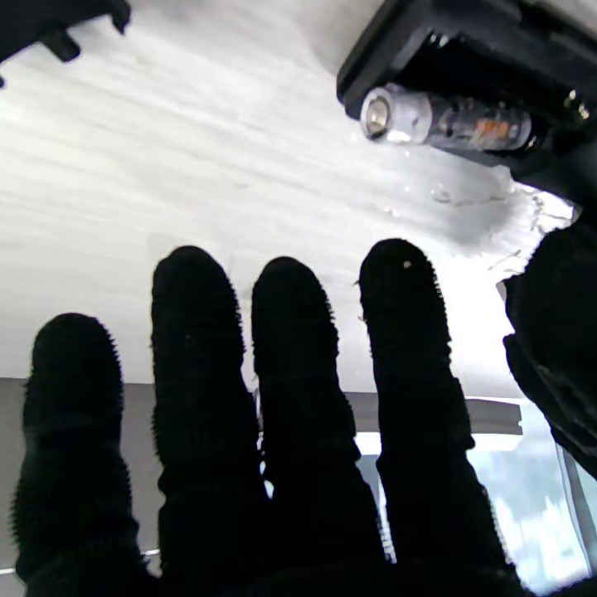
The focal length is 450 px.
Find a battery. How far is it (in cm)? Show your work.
Position in the image: (408, 117)
Edge pixels: (443, 147), (449, 97)
Size in pixels = √((449 − 443)² + (147 − 97)²) = 50 px
Real size ≈ 1.0 cm
Distance = focal length × real size ÷ size in pixels = 450 × 1.0 ÷ 50 = 9.0 cm
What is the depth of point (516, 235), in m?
0.182
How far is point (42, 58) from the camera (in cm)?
9.1
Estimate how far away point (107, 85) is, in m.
0.099
